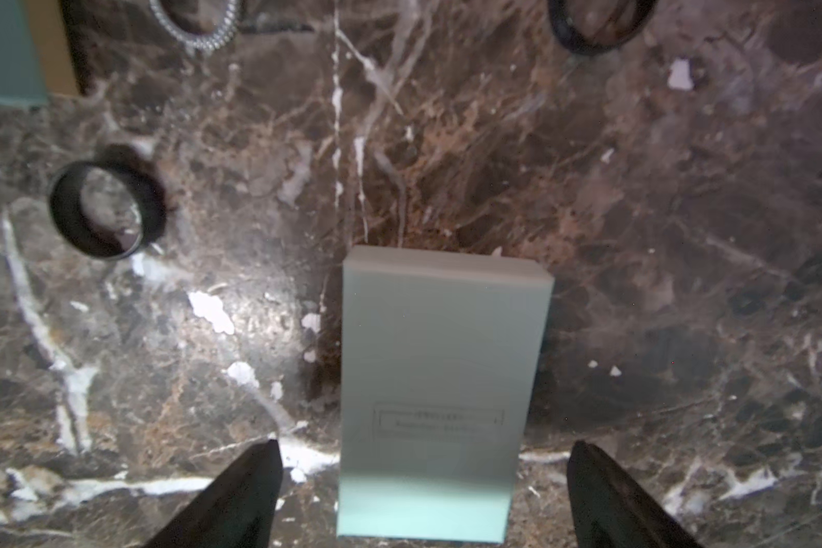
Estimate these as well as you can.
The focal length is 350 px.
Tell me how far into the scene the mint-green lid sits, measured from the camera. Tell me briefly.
90 millimetres or so.

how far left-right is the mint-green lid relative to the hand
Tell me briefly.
Maybe 4 millimetres right.

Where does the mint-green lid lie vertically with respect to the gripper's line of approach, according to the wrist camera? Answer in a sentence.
You need 24 millimetres up.

